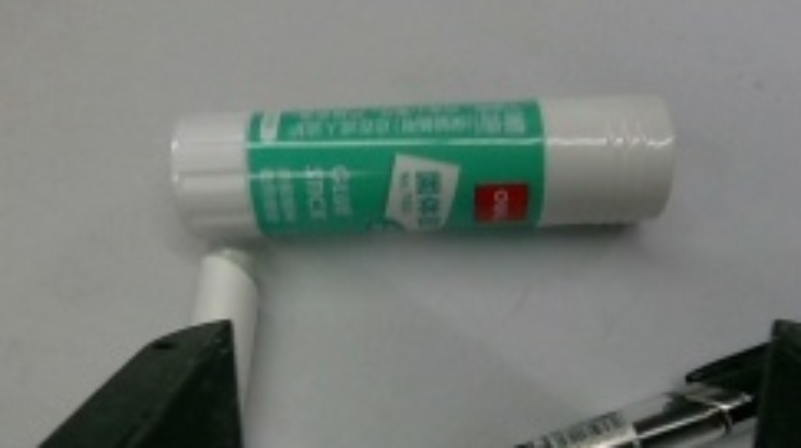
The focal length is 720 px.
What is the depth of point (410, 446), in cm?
14.0
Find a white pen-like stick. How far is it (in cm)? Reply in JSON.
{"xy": [229, 294], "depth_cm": 14.0}
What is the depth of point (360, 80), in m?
0.173
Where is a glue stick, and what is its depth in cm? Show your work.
Position in the image: (538, 163)
Edge pixels: (176, 178), (670, 158)
Size in pixels = √((670 − 176)² + (178 − 158)²) = 494 px
True size ≈ 9.5 cm
Distance = focal length × true size ÷ size in pixels = 720 × 9.5 ÷ 494 = 13.8 cm
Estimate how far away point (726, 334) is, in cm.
14.9
